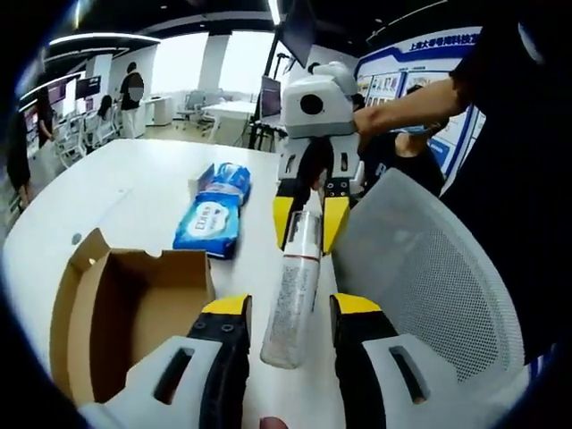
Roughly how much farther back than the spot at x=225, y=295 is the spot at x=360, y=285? I'd say 0.040 m.
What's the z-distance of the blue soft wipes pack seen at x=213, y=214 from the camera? That's 0.354 m.
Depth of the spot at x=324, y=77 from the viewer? The camera is 0.158 m from the spot at x=324, y=77.
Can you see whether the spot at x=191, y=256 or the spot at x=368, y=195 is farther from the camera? It would be the spot at x=368, y=195.
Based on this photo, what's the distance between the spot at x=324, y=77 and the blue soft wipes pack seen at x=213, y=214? About 0.311 m apart.
